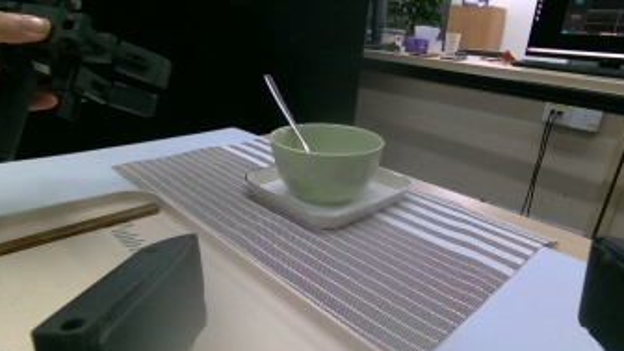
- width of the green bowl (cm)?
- roughly 10.3 cm
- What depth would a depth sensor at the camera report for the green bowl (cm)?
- roughly 38.9 cm
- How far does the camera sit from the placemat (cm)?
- roughly 33.0 cm
